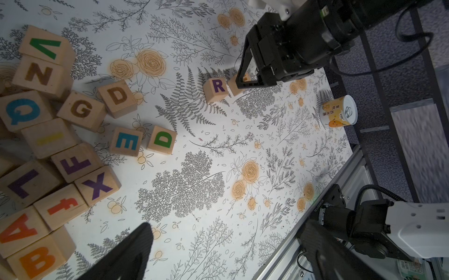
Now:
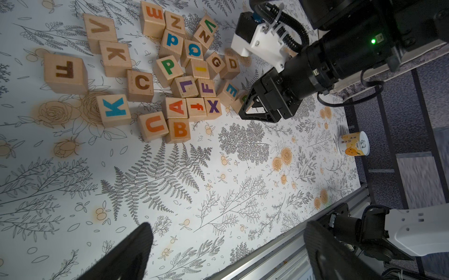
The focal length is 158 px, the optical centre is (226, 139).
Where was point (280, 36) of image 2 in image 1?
moved
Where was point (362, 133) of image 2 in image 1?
[346, 98]
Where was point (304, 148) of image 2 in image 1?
[275, 147]
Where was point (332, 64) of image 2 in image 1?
moved
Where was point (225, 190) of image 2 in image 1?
[168, 269]
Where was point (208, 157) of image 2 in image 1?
hidden
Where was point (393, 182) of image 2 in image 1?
[388, 140]
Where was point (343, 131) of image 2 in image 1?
[325, 96]
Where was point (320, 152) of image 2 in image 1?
[296, 141]
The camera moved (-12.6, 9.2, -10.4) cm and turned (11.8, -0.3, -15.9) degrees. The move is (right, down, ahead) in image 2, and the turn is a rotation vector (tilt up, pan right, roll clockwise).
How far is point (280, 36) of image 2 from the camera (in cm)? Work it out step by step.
Match in image 1: it moved, so can't triangulate
Estimated depth ≈ 22.1 cm
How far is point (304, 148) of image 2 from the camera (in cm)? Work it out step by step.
Match in image 1: (275, 147)
Lens distortion: small
Corrected for the turn = (275, 147) rotated by (-11.8, 0.3, 15.9) degrees = (269, 194)
Shift in y = 194 - 148 = 46 px
Pixels from centre = 194 - 139 = 55 px
Depth = (focal length * move down - pixels from centre * move ahead) / shift = (158 * 9.2 - 55 * (-10.4)) / 46 = (1453.6 - (-572)) / 46 = 2025.6 / 46 = 44.0 cm
